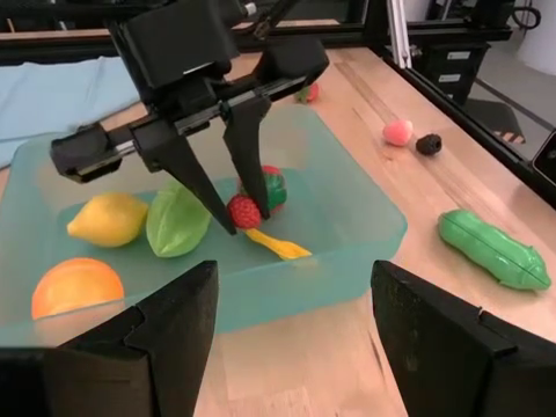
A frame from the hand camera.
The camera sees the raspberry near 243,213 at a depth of 9.8 in.
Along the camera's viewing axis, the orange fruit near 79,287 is 8.2 in out.
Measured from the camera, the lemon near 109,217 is 10.9 in away.
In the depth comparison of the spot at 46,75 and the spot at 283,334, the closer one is the spot at 283,334.
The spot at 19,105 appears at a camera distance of 18.4 in.
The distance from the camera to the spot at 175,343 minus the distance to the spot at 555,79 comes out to -111.3 in.
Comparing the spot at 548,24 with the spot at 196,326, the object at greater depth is the spot at 548,24.
